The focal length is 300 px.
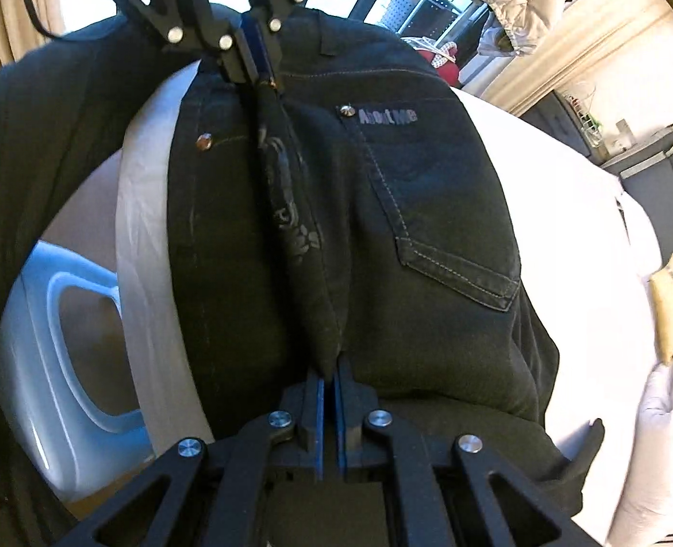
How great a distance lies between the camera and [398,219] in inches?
6.63

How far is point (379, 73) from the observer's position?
8.23 inches

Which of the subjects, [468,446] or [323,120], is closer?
[468,446]

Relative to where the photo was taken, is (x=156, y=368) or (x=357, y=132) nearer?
(x=156, y=368)

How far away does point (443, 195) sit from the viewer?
0.592 feet

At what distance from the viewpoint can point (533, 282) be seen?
0.286 m

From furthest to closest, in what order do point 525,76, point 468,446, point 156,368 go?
point 525,76, point 156,368, point 468,446

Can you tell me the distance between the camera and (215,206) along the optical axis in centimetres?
14.4

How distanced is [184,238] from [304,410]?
10.7 cm

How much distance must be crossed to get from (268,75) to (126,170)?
4.45 inches

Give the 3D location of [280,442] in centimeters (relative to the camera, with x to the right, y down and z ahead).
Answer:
(-1.5, 4.8, 7.3)

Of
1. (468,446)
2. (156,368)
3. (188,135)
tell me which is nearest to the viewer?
(468,446)

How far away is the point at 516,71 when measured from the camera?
1061 millimetres

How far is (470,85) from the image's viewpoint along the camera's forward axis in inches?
49.69

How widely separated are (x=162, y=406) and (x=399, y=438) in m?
0.117

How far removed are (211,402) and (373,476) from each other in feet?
0.289

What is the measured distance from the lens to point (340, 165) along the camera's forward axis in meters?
0.172

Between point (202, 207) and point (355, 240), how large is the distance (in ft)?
0.280

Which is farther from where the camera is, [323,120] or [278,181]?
[323,120]

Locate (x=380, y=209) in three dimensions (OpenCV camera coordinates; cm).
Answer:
(2.5, -3.8, 16.9)

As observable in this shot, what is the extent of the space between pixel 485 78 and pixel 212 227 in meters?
1.673

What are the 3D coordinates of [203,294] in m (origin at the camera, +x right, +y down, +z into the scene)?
(-0.064, 0.010, 0.133)

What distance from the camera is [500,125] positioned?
1.230ft
